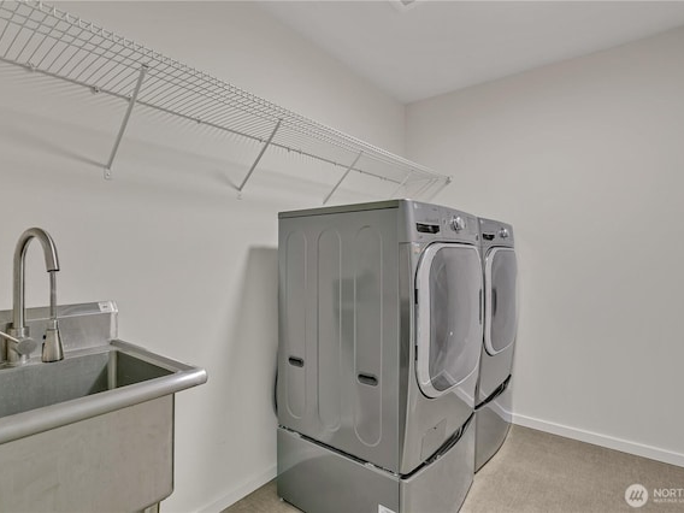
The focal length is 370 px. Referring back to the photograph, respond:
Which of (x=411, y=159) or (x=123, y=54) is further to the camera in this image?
(x=411, y=159)

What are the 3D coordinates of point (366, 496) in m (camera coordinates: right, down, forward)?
(0.11, 1.06, 1.61)

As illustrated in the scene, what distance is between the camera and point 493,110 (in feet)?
9.78

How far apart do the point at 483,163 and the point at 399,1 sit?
1.49 meters

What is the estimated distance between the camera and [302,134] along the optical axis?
84.1 inches

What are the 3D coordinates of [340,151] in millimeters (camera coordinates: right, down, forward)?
(-11, -748, 2611)

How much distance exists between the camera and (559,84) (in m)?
2.69

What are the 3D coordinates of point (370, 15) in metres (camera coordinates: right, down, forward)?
(0.17, -1.42, 2.16)

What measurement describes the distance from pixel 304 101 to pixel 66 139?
1.38 m

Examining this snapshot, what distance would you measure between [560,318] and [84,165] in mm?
2999

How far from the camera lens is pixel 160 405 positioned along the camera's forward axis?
1.04 metres

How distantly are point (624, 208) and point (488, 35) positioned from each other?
1468mm

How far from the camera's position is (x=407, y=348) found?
1492 mm

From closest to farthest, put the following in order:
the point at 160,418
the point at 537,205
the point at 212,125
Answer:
the point at 160,418
the point at 212,125
the point at 537,205

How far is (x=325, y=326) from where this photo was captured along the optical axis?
5.82 feet

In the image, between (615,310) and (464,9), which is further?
(615,310)

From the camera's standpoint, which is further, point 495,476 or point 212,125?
point 495,476

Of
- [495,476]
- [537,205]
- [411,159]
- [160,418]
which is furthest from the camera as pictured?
[411,159]

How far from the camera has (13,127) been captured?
1264 mm

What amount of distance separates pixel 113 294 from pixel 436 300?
4.37 ft

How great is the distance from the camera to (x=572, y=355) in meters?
2.64

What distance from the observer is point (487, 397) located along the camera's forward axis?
2.30 meters

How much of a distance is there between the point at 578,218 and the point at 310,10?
88.9 inches
